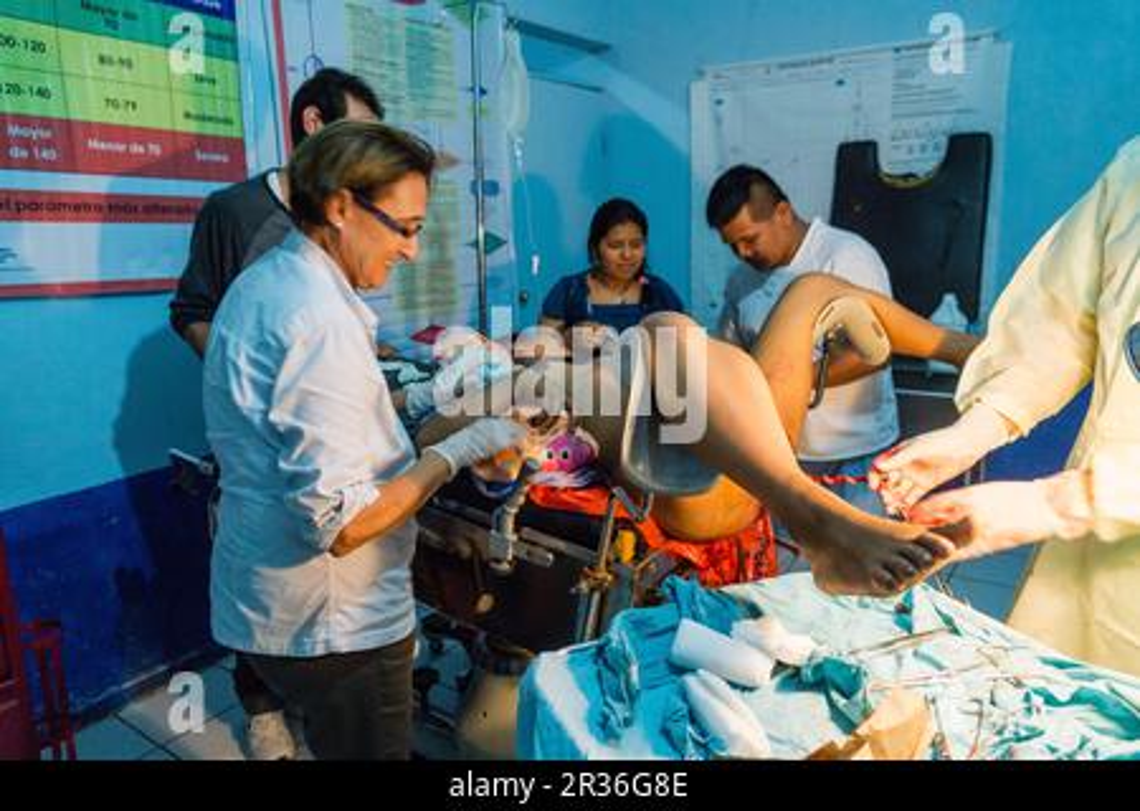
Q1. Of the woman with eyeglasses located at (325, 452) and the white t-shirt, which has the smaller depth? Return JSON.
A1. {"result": "woman with eyeglasses"}

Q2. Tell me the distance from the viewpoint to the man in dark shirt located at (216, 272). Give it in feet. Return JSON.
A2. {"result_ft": 8.2}

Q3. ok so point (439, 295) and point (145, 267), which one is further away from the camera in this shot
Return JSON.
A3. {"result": "point (439, 295)"}

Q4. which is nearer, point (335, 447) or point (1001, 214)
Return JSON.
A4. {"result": "point (335, 447)"}

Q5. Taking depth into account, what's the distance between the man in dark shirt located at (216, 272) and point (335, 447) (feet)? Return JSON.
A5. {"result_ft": 3.4}

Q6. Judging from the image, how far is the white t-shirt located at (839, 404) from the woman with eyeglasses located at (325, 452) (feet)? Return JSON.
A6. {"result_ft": 4.9}

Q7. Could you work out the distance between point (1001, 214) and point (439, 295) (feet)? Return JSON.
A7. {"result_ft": 6.1}

